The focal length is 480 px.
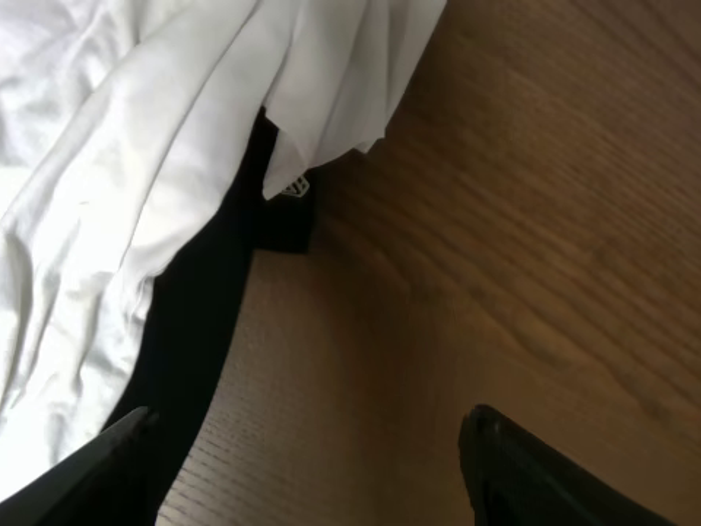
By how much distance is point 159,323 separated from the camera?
0.225m

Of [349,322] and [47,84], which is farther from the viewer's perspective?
[349,322]

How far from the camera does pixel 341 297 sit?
0.835 ft

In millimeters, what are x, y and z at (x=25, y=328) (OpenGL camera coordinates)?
(-144, -29, -198)

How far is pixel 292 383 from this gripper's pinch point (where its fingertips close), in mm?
158

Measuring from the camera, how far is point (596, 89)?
11.48 inches

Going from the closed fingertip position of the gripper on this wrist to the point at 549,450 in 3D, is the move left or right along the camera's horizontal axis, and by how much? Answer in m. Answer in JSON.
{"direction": "right", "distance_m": 0.039}

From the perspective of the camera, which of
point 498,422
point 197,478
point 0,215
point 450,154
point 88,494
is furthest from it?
point 450,154

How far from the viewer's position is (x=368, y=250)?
0.258m

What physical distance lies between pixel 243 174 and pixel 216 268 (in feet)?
0.156

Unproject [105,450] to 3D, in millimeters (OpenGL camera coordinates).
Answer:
(-38, -29, -70)

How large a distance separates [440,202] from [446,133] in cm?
3.9

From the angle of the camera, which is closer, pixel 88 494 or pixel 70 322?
pixel 88 494

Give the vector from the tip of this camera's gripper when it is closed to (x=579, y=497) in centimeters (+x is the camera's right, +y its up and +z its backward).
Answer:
(3.7, 0.4, 3.3)

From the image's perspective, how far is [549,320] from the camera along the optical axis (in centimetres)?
28.2

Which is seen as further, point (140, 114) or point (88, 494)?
point (140, 114)

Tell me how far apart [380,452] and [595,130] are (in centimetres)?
22.4

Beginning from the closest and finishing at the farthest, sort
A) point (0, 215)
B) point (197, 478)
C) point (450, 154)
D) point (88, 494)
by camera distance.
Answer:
1. point (88, 494)
2. point (0, 215)
3. point (197, 478)
4. point (450, 154)

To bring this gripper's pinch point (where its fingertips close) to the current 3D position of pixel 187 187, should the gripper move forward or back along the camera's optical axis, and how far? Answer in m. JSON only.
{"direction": "forward", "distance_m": 0.118}

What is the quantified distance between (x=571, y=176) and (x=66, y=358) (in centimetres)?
28.8

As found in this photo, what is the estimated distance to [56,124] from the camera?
193 millimetres

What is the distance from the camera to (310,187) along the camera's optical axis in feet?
0.795

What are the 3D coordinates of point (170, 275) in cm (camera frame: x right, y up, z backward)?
(-8.7, -0.6, -22.2)

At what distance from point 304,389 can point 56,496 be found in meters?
0.196

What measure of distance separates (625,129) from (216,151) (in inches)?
9.53

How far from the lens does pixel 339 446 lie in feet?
0.833

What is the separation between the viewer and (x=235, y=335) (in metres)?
0.242
